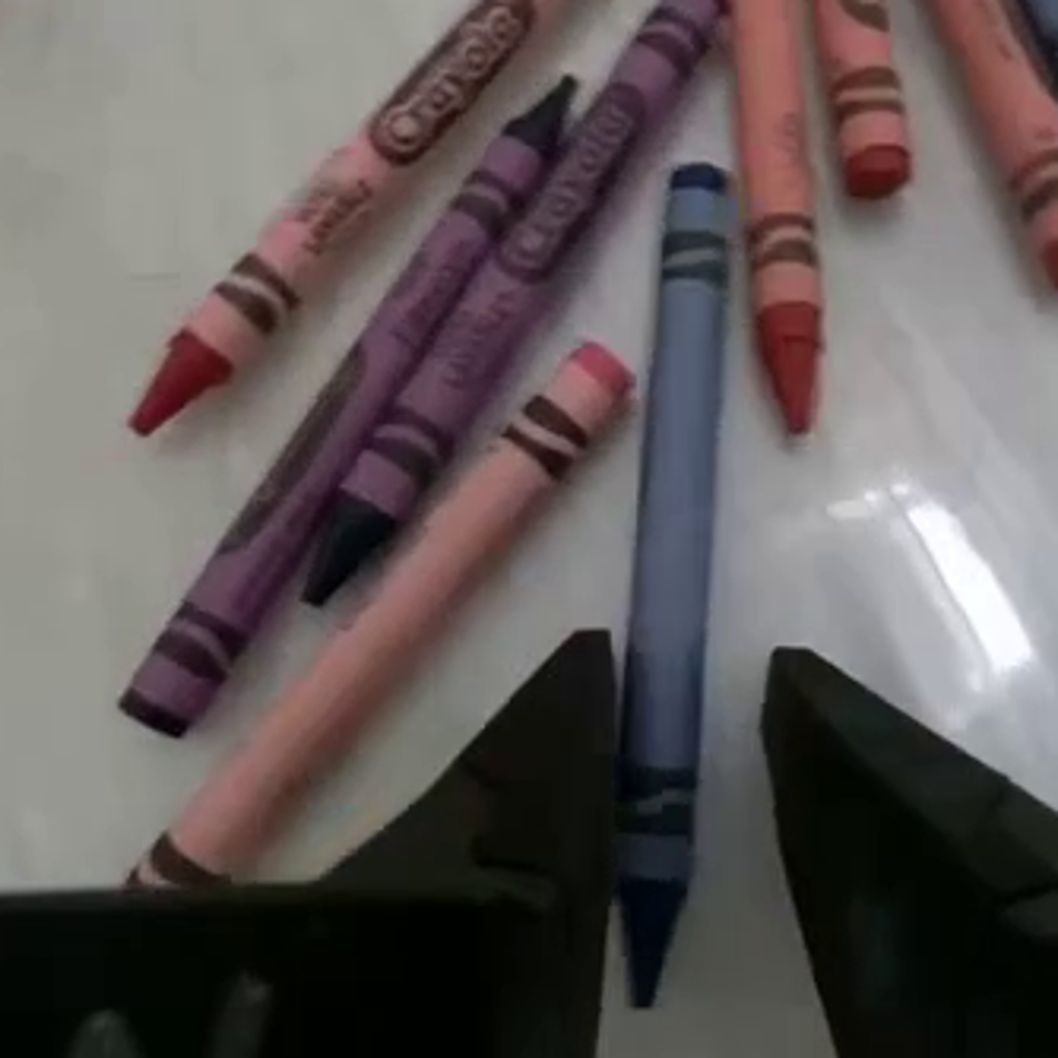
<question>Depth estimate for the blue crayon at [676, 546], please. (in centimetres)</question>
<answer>11.0 cm</answer>
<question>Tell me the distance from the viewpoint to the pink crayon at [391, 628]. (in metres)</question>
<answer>0.110 m</answer>
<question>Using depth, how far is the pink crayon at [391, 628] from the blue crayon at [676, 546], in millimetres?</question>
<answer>32 mm</answer>
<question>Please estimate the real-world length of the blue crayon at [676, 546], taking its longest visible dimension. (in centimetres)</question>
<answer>9.3 cm</answer>
